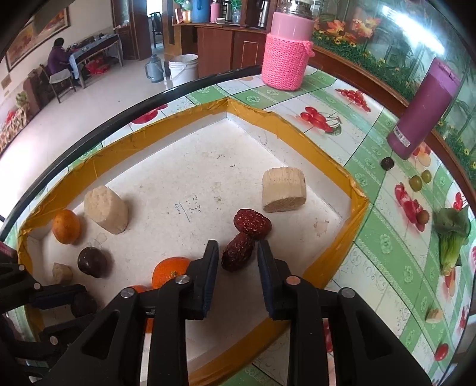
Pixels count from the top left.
- If this photo were printed on thin paper and viewed through the back against a light, would the dark round fruit at [91, 260] appear to the left or right of the wrinkled red date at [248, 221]?
1: right
2: left
- 1
- If crop_x is updated from the wrinkled red date's center x to the dark round fruit at [91, 260]'s center x, does the crop move toward the left or right?
1: right
2: left
- 2
